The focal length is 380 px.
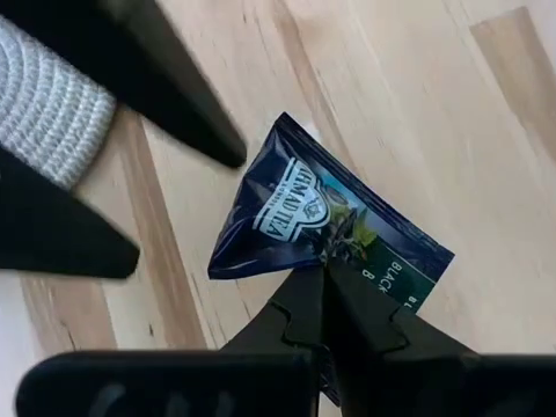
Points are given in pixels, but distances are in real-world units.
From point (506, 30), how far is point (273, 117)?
128mm

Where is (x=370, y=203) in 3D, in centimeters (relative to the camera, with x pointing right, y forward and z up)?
(2.8, 11.2, 0.2)

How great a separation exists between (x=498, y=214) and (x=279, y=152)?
119 millimetres

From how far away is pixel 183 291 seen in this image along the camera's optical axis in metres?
0.188

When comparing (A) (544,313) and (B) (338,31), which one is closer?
(A) (544,313)

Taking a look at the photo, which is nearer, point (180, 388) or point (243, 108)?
point (180, 388)

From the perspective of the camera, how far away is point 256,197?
0.104 metres

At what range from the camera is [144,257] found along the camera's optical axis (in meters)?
0.195

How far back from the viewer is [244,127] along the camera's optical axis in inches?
7.82

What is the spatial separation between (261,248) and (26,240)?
0.053 meters

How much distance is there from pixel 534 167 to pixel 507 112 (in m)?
0.030

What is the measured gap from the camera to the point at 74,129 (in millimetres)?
211

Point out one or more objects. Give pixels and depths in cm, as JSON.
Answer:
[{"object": "dark blue tea sachet", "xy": [293, 197], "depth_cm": 10.4}]

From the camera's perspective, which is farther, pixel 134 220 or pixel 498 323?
pixel 134 220

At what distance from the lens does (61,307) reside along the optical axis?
0.198 metres

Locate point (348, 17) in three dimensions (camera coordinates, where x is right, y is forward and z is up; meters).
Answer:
(0.038, 0.202, 0.104)

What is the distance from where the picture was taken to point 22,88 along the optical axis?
0.726 ft

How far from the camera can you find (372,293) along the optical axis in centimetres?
7.9
